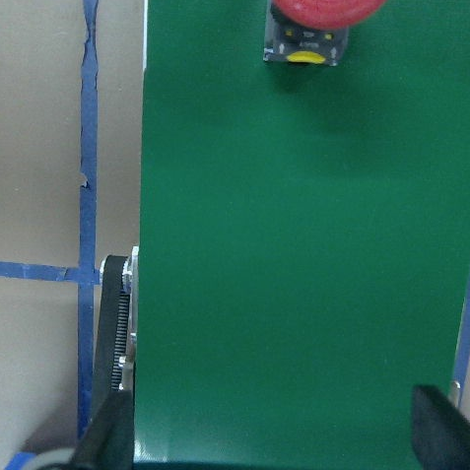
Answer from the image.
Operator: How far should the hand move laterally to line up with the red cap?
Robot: right by 1.3cm
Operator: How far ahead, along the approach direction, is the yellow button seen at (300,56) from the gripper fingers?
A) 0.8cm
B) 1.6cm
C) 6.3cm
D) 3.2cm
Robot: D
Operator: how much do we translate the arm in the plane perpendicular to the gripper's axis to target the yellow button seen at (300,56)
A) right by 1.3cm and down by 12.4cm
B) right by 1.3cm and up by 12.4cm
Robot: B
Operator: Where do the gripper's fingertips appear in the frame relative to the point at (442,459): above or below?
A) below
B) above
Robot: B
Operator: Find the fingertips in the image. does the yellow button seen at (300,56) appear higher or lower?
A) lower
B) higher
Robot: B
